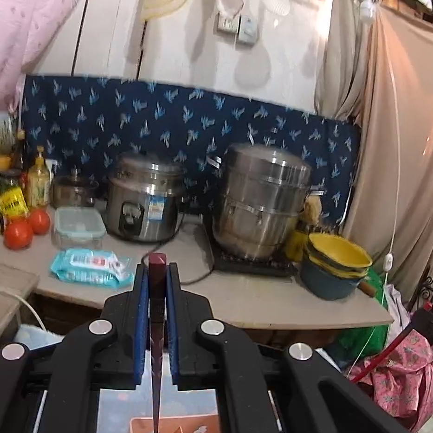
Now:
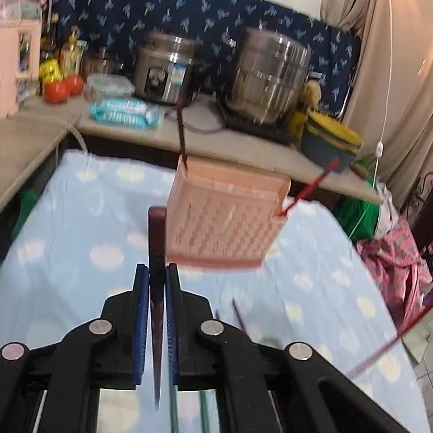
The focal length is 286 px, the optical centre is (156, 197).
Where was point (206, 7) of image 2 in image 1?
[188, 116]
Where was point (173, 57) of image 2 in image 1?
[150, 189]
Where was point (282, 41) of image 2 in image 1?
[276, 161]
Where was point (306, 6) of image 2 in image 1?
[298, 99]
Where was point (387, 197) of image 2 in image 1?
[396, 300]
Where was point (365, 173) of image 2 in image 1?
[373, 290]
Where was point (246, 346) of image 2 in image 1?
on the gripper
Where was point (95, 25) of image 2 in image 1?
[68, 140]
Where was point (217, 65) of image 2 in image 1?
[204, 182]
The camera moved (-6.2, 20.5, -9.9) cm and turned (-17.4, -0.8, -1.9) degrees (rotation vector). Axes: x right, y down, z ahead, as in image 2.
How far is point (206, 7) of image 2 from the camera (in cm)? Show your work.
Same point in image 1: (188, 116)
Lens distortion: too large to triangulate
Depth: about 101.3 cm
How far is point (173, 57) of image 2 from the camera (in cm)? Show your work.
Same point in image 1: (150, 189)
Lens distortion: too large to triangulate
Depth: about 90.7 cm
